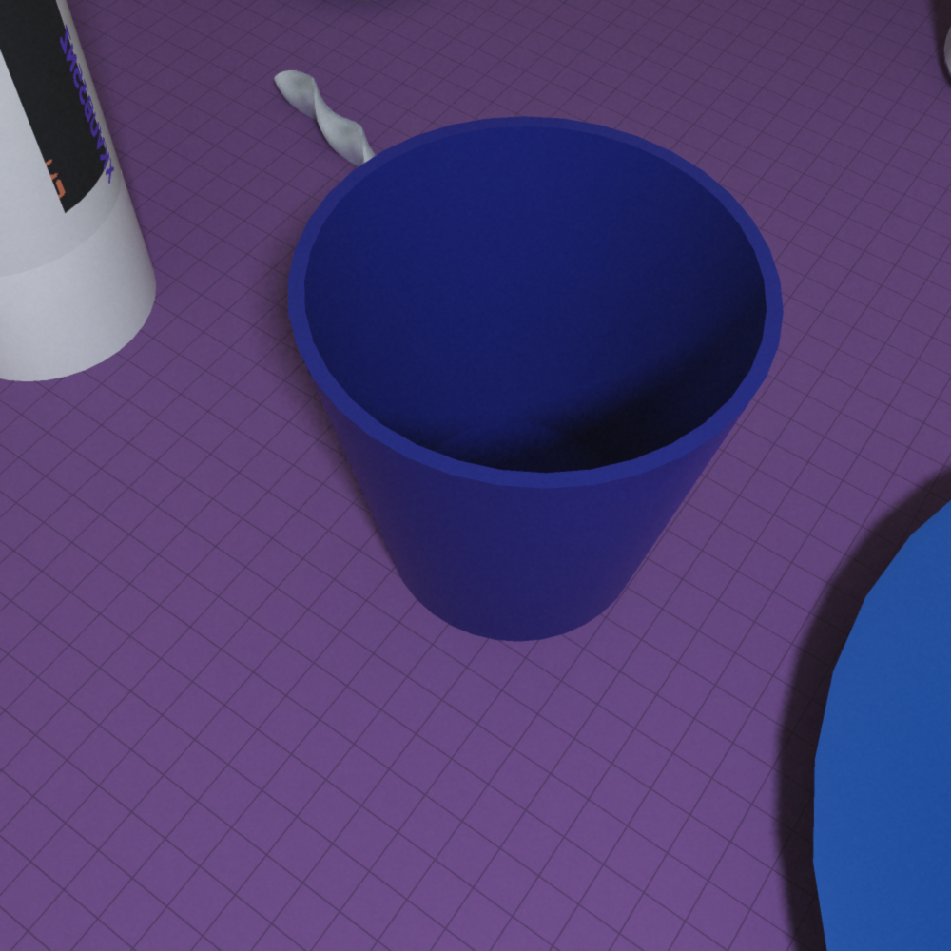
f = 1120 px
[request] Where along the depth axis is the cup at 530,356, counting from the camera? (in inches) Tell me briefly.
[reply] 10.8 inches, roughly.
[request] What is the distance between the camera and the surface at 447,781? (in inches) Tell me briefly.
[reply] Estimated at 9.6 inches.
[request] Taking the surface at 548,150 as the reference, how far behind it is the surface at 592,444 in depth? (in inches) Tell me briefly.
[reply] I'd say 2.1 inches.
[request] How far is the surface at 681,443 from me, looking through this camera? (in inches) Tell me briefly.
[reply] 7.3 inches or so.
